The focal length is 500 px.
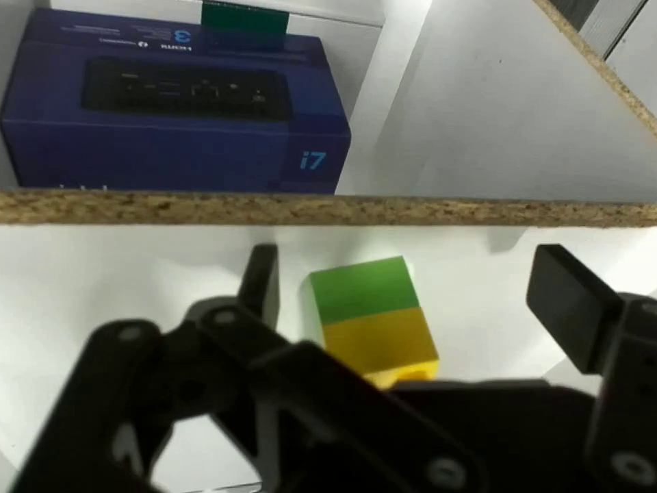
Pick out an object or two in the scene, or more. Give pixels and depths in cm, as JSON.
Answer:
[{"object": "block", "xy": [372, 309], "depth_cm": 15.9}, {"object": "dark blue box", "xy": [178, 137], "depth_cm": 25.7}]

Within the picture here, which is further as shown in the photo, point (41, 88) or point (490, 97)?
point (490, 97)

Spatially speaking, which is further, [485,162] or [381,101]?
[381,101]

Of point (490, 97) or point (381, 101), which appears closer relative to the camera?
point (490, 97)

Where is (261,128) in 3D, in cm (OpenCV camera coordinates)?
(-3.6, -6.3, 26.7)

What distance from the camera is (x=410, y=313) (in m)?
0.160

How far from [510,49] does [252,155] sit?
0.170 m

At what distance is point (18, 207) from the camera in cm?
12.5

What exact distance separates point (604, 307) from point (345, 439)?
0.283 ft

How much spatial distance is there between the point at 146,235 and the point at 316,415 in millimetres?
79

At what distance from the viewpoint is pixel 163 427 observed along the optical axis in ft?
0.365

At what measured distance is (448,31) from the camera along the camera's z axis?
0.371 meters

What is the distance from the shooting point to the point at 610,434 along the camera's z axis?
0.236 ft

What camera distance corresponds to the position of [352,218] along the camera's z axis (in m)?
0.148

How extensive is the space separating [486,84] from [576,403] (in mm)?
277

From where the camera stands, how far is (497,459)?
7.7 centimetres

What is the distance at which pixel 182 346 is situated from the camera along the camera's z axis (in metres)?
0.111

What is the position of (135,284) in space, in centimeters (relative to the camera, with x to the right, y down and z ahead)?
(-5.8, 1.1, 15.0)
